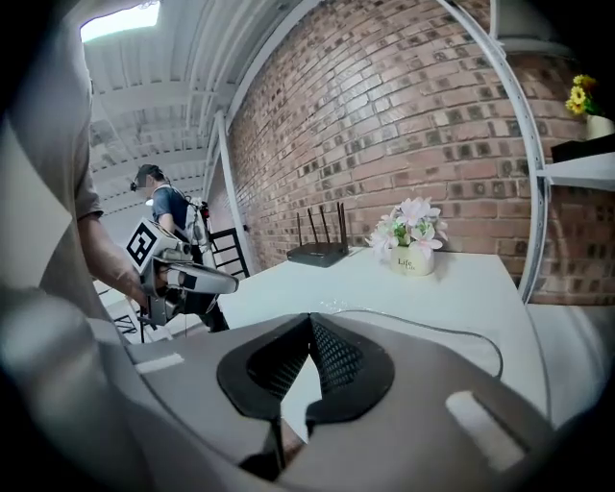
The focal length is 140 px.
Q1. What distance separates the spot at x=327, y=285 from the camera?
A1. Around 0.402 m.

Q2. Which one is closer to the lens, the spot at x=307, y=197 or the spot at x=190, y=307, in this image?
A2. The spot at x=190, y=307.

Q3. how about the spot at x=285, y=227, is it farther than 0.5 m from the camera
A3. Yes.

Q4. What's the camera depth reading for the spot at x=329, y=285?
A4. Around 0.397 m.

